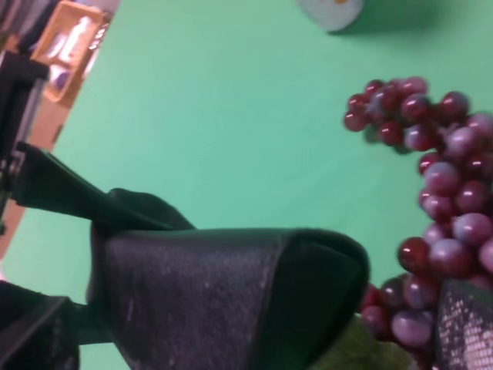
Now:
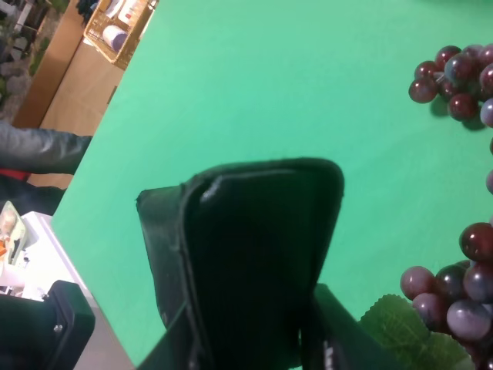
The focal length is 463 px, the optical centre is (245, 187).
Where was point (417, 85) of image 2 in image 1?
[349, 115]
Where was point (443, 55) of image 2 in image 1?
[370, 88]
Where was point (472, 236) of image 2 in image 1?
[408, 250]
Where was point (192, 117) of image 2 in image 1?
[143, 154]
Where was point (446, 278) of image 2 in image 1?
[388, 290]
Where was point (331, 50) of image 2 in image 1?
[271, 85]
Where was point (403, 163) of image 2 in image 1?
[344, 186]
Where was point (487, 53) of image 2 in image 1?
[407, 85]
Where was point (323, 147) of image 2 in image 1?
[270, 176]
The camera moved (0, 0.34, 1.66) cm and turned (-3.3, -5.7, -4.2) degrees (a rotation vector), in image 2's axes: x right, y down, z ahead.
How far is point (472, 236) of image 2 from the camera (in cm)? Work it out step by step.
Same point in image 1: (408, 250)
Lens distortion: small
Corrected for the turn = (408, 250) rotated by (3.3, 5.7, 4.2) degrees = (456, 239)
Disparity in x = 456 - 472 = -16 px
Pixels from centre = 456 - 245 = 211 px
Depth = (focal length * move right - pixels from centre * move ahead) / disparity = (463 * 0 - 211 * 1.66) / (-16) = (0 - 350.26) / (-16) = -350.26 / (-16) = 21.9 cm
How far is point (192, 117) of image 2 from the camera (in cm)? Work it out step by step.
Same point in image 1: (143, 154)
Lens distortion: small
Corrected for the turn = (143, 154) rotated by (3.3, 5.7, 4.2) degrees = (194, 122)
Disparity in y = 122 - 117 = 5 px, too small to triangulate
Depth by eye ≈ 54.4 cm
